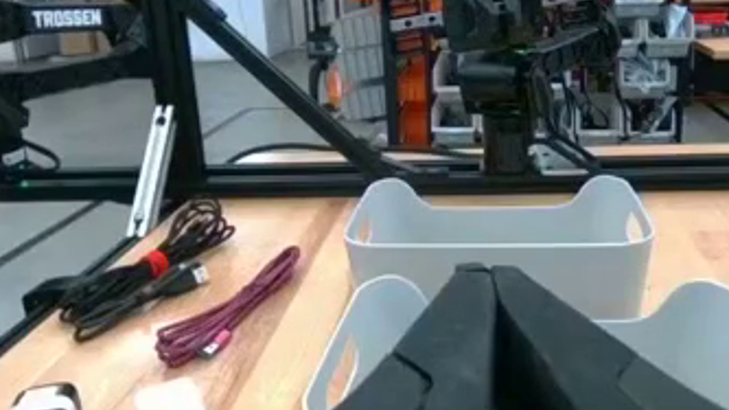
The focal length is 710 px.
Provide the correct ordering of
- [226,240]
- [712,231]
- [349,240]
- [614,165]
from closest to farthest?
[349,240] < [712,231] < [226,240] < [614,165]

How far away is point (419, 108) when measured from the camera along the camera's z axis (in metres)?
2.688

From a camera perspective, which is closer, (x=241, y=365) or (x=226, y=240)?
(x=241, y=365)

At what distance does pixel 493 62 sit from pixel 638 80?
5.536ft

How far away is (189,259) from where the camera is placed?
0.664 metres

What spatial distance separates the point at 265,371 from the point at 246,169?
1.442 feet

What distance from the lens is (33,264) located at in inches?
117.58

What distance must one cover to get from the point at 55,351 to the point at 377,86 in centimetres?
246.0

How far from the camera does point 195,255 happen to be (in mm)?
673

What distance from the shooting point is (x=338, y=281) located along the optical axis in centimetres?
59.5

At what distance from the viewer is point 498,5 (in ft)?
2.009

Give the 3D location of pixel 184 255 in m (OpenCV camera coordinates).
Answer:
(-0.163, 0.045, 0.665)

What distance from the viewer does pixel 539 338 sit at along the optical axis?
0.077 m

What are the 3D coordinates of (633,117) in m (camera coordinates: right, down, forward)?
(0.891, -0.289, 2.261)

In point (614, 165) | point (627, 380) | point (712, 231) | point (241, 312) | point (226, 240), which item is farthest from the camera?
point (614, 165)

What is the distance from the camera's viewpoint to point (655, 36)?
2.090m

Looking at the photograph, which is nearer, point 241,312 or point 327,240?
point 241,312

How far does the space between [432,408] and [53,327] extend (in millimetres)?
556

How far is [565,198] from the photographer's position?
2.423 ft

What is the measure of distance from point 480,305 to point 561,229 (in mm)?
502

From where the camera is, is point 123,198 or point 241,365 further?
point 123,198

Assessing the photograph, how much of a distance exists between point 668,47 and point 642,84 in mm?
149

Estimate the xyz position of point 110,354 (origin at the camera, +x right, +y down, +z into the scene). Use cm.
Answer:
(-17.6, 10.4, 51.3)
